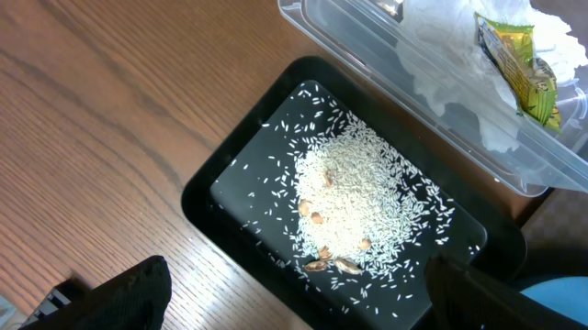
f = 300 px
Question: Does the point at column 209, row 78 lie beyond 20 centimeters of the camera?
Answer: Yep.

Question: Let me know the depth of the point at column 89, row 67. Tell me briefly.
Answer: It's roughly 30.6 centimeters from the lens.

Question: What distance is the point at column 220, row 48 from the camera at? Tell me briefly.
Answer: Around 30.3 centimeters.

